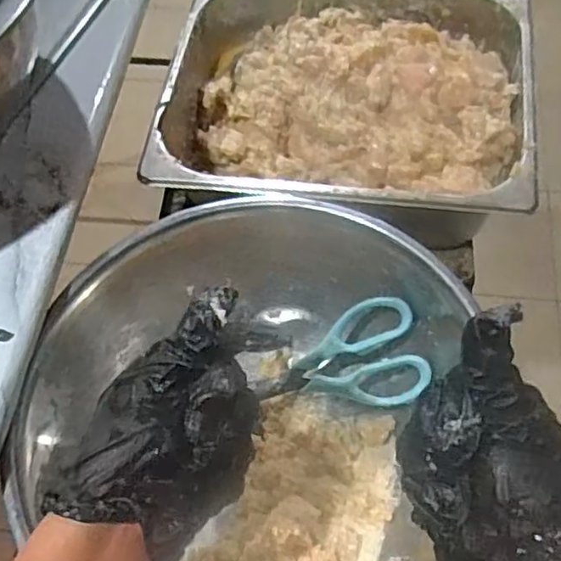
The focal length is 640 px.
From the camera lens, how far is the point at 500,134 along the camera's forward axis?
20.93 inches

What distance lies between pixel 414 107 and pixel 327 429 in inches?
11.26

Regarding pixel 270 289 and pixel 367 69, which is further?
pixel 367 69

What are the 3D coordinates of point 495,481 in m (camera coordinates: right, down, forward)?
(0.092, 0.086, 0.272)

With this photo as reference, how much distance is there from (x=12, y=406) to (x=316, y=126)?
0.349 metres

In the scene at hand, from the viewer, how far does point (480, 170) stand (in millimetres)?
532

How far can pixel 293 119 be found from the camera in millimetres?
620

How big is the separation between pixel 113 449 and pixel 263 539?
19.5 cm

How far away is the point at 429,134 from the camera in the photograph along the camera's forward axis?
1.784ft

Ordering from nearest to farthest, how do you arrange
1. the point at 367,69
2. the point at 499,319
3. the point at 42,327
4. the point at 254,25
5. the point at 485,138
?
the point at 499,319, the point at 42,327, the point at 485,138, the point at 367,69, the point at 254,25

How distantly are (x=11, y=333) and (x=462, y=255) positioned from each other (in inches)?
15.11

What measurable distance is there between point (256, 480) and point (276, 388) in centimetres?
7.1

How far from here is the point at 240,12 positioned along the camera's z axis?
0.658m

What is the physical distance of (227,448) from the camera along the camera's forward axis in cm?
30.4

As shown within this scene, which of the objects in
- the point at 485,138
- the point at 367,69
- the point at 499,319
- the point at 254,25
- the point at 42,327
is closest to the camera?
the point at 499,319

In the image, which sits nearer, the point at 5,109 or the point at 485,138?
the point at 5,109

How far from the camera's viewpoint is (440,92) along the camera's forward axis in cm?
55.7

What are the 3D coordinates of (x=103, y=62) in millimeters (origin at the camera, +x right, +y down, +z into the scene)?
(-144, -178, 534)

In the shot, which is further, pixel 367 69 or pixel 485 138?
pixel 367 69

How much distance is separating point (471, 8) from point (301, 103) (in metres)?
0.186

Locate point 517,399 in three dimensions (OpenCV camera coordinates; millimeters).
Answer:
(106, 53, 284)

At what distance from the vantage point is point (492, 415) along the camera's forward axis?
11.13 inches

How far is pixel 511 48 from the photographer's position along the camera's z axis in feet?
2.001
